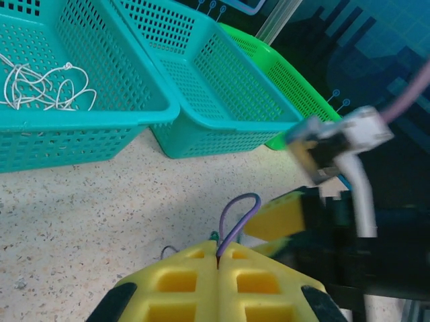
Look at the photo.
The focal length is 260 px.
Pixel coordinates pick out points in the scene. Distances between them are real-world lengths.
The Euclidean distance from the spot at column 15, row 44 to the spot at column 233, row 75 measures 358 millimetres.
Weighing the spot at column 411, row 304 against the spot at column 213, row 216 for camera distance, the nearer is the spot at column 213, row 216.
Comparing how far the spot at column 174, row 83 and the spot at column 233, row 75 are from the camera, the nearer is the spot at column 174, row 83.
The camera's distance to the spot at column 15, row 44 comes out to 349 millimetres.
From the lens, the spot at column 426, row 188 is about 576 millimetres away.
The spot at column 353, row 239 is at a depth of 146 millimetres.
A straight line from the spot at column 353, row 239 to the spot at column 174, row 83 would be 236 millimetres long.
